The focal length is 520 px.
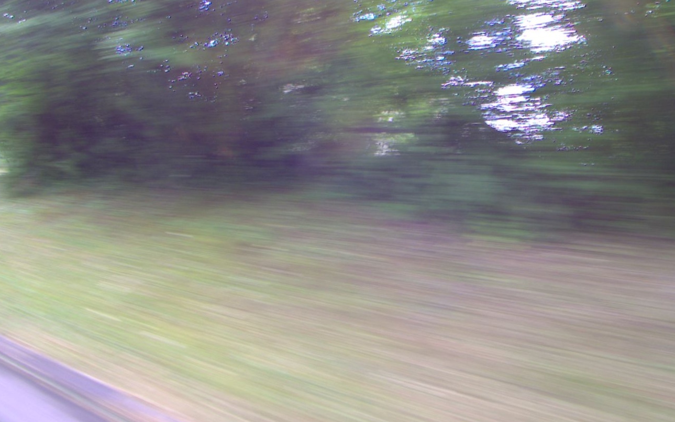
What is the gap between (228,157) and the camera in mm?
9505

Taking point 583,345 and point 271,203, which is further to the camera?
point 271,203

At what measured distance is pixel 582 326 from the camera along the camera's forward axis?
395 centimetres

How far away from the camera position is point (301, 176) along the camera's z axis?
9.18 metres

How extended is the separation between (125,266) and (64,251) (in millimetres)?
1486

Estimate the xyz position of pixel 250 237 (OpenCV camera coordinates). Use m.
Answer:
(-1.12, 0.34, 6.80)

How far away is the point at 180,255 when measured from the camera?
6749 millimetres

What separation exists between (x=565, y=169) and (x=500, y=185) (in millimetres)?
926

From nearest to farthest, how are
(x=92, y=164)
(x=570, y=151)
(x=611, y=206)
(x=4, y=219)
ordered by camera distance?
(x=611, y=206) < (x=570, y=151) < (x=4, y=219) < (x=92, y=164)

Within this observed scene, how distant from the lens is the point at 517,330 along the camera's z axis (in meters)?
4.14

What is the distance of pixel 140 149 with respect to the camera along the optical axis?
38.7 feet

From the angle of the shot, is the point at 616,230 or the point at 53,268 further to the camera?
the point at 53,268

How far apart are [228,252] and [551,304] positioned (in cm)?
394

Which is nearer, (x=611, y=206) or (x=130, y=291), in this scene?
(x=611, y=206)

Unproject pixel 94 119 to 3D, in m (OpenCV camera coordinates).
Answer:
(-5.69, -2.06, 12.71)

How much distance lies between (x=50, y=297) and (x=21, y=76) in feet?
20.7

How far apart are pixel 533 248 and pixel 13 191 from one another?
10.7 m

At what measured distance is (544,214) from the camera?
17.1ft

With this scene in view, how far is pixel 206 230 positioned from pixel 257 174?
2.26 meters

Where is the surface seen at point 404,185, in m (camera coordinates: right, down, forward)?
(1.00, -0.37, 7.64)

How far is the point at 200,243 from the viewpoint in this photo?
6994 millimetres

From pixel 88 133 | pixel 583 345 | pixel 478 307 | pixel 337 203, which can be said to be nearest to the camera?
pixel 583 345

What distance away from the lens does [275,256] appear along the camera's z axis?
620 centimetres
